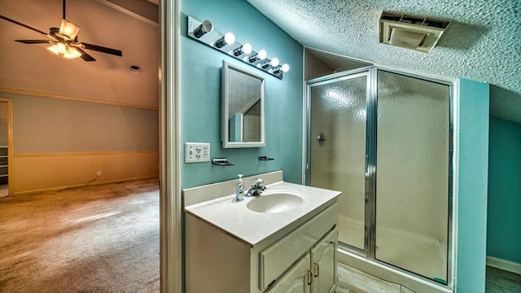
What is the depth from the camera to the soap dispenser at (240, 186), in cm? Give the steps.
Opposite edges: (239, 174), (239, 201)
Actual size across the view ≈ 17.3 cm
Apparent size = 201 - 174 = 27 px
Focal length ≈ 180 px
Distance from the camera = focal length · actual size / apparent size = 180 · 17.3 / 27 = 115.3 cm
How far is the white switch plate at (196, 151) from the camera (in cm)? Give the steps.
Opposite edges: (184, 152), (210, 152)
Actual size across the view ≈ 15.3 cm
Apparent size = 210 - 184 = 26 px
Distance from the camera = focal length · actual size / apparent size = 180 · 15.3 / 26 = 105.9 cm
